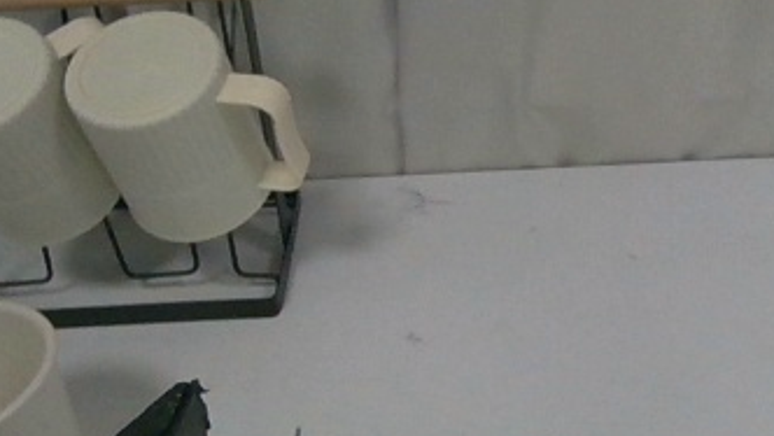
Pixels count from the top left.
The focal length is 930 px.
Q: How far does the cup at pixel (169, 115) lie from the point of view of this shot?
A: Its depth is about 0.423m.
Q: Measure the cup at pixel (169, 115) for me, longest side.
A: Around 0.117m, longest side.
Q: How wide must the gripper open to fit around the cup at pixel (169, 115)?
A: Around 0.080m across.
